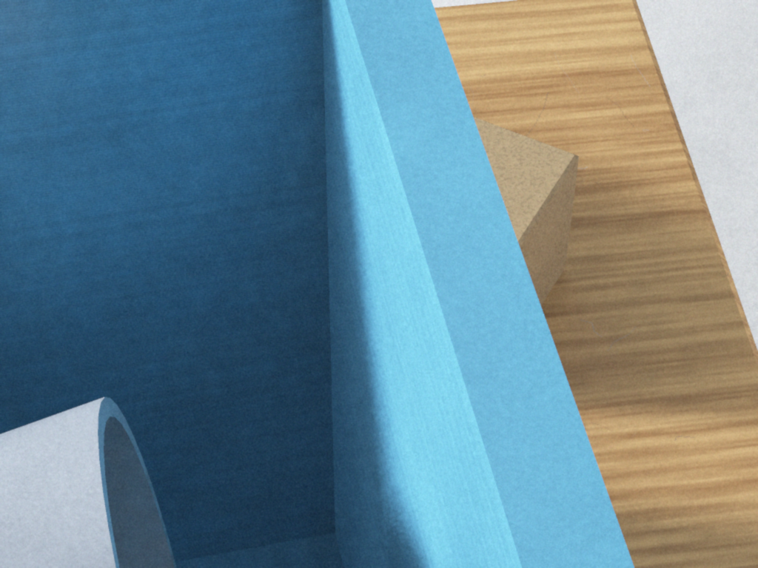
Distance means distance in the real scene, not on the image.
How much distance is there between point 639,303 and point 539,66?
0.086 meters

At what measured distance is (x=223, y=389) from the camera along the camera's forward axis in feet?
1.171

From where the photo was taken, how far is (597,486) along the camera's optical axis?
0.211m

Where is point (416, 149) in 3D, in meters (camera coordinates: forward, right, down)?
(0.246, 0.005, -0.018)

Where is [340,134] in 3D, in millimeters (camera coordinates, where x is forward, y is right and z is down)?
(293, -6, -24)

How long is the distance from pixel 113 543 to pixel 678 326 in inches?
8.82

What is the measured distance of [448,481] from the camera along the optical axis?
24.4 cm

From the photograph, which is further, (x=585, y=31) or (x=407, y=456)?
(x=585, y=31)

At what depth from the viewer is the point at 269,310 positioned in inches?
13.46

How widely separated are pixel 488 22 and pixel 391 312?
260 millimetres

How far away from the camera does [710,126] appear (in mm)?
1442

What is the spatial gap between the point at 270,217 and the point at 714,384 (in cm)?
15.2

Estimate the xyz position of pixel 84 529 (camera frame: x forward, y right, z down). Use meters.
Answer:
(0.250, -0.040, 0.033)

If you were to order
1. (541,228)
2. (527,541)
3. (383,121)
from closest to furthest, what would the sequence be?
(527,541) < (383,121) < (541,228)

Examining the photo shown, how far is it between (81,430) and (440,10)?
0.279m

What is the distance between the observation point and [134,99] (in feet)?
0.969

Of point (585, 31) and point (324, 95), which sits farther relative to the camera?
point (585, 31)

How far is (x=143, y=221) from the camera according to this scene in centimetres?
31.7

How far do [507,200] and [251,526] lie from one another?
3.65 inches

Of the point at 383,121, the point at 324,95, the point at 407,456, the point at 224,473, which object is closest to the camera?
the point at 383,121

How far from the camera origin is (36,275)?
1.054 ft

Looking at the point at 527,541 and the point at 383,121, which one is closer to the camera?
the point at 527,541

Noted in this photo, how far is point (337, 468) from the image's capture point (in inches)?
14.89
